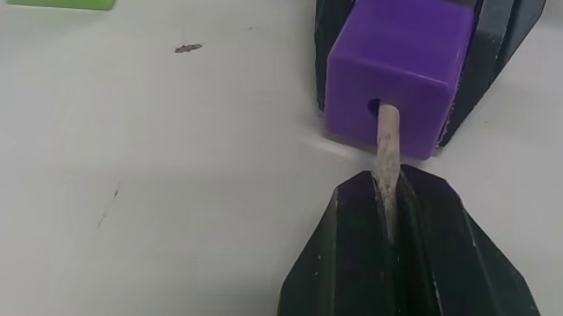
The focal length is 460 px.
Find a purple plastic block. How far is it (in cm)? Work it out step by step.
Position in the image: (397, 53)
Endpoints: (331, 51), (455, 87)
Size in pixels = sqrt((455 - 331)**2 + (87 - 51)**2) = 129 px
Real size ~ 2.7 cm
Depth = focal length * real size / size in pixels = 460 * 2.7 / 129 = 9.6 cm
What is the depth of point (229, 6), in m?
0.135
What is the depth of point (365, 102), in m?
0.103
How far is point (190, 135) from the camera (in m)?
0.113
